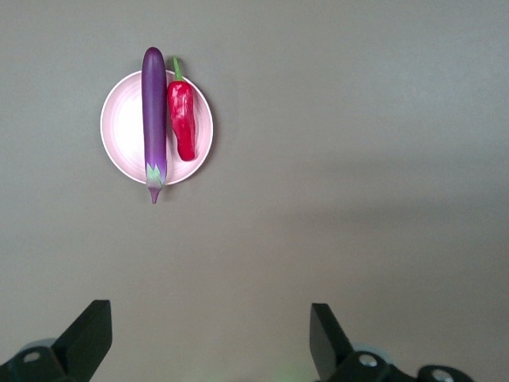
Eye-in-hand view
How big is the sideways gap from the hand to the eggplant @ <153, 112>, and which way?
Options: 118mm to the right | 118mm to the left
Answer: 118mm to the left
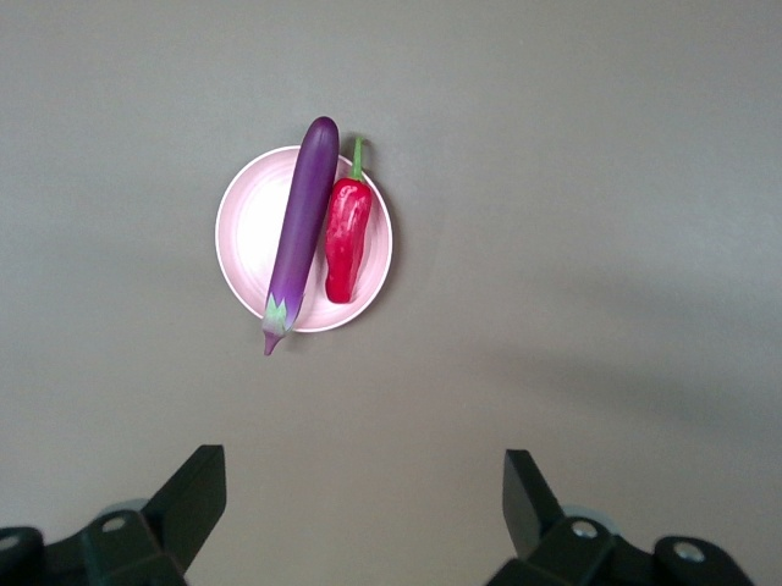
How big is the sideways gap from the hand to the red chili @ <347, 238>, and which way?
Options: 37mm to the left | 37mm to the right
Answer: 37mm to the left
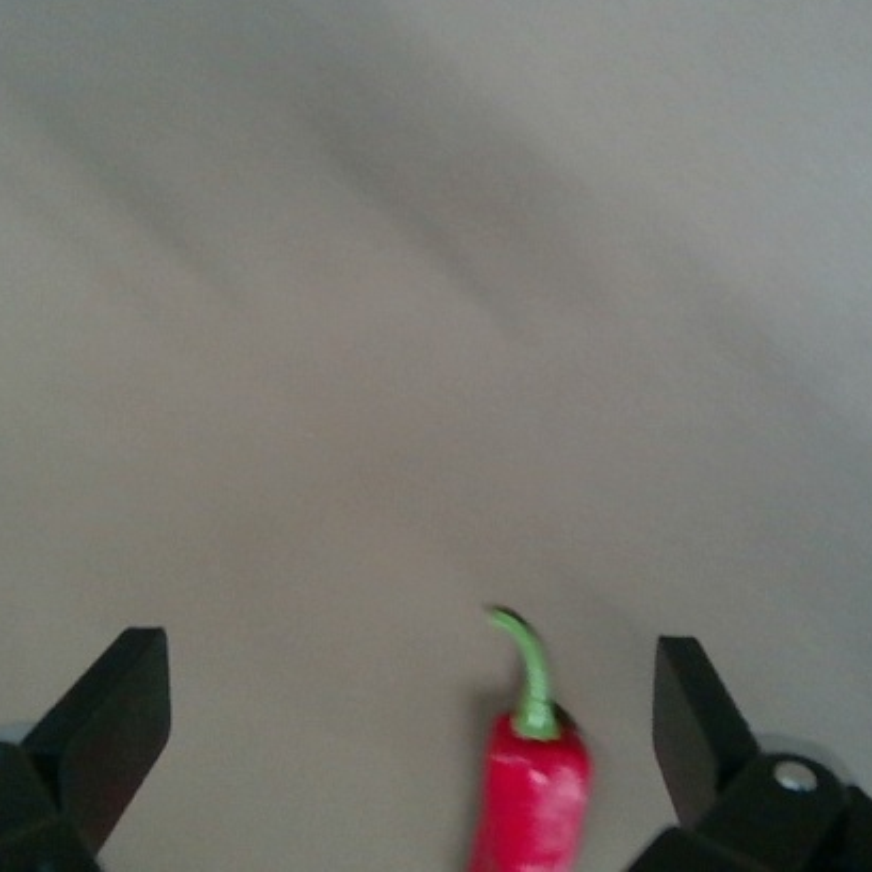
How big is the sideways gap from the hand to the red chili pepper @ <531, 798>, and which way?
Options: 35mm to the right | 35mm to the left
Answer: 35mm to the right
